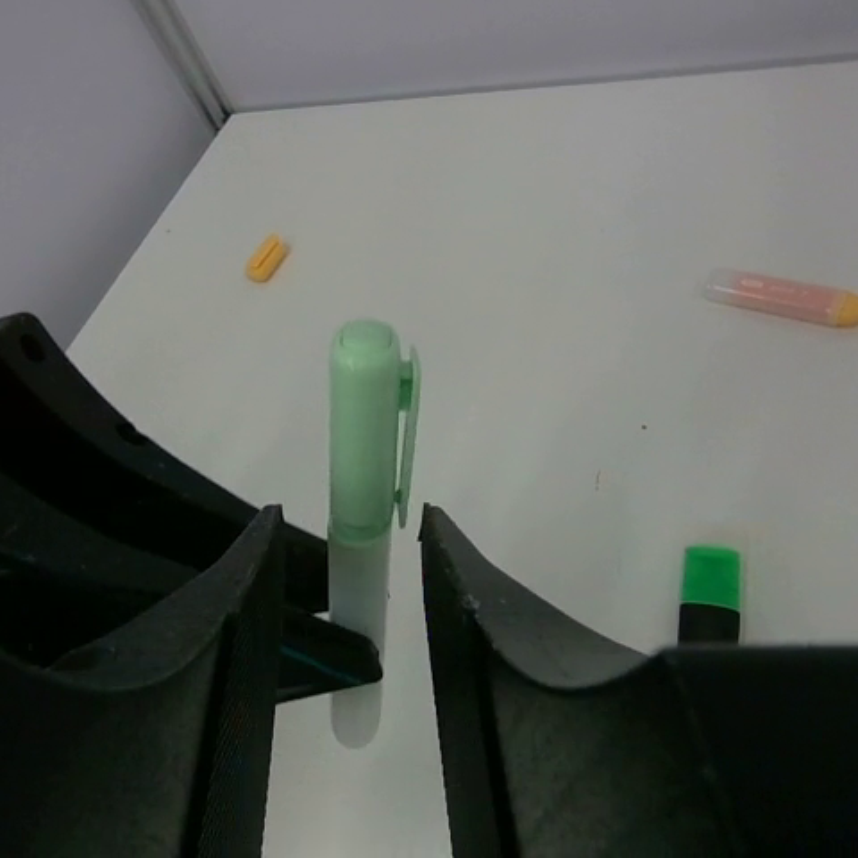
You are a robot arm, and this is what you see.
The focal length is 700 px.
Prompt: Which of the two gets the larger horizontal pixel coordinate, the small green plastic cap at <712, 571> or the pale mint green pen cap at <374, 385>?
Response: The small green plastic cap

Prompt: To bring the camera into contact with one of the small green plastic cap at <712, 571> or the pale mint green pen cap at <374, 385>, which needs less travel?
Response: The pale mint green pen cap

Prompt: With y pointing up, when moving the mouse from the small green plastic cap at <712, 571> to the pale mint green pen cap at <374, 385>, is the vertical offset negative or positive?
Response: Positive

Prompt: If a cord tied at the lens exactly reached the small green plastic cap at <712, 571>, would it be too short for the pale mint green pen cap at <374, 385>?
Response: No

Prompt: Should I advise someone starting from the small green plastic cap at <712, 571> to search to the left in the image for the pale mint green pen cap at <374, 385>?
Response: Yes

